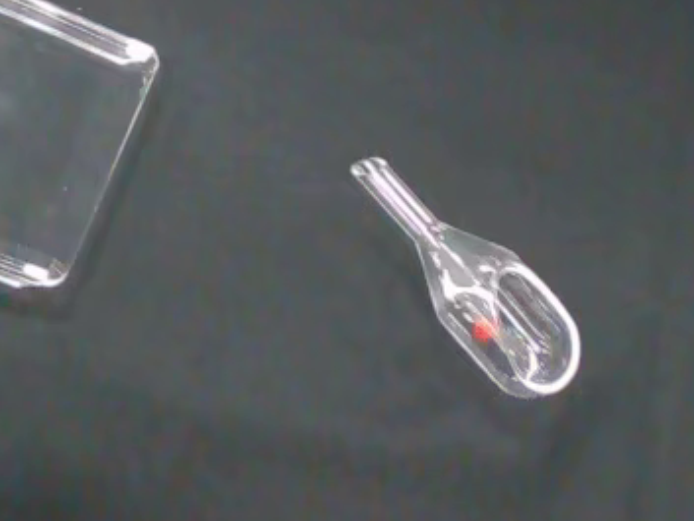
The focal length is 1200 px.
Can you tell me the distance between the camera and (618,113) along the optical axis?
49.4 cm

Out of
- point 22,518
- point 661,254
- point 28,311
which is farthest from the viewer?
point 661,254

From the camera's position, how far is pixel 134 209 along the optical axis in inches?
15.80

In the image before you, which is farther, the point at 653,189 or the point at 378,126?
the point at 653,189

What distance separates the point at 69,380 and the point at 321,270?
9.3 cm

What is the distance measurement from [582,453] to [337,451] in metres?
0.093

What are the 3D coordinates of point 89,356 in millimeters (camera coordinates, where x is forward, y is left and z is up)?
(377, 79, -30)

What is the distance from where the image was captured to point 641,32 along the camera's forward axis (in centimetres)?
51.7

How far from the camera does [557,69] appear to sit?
19.32 inches

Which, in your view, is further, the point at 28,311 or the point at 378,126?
the point at 378,126

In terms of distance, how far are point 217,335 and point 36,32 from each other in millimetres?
120

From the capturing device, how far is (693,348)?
18.13 inches

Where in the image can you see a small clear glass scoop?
[474,286]

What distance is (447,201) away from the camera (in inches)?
17.56

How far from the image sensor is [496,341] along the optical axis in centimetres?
42.3

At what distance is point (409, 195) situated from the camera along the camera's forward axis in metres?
0.433

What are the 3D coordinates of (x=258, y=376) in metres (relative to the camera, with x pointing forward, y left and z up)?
(0.394, 0.029, -0.038)

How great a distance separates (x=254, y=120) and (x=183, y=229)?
51 mm
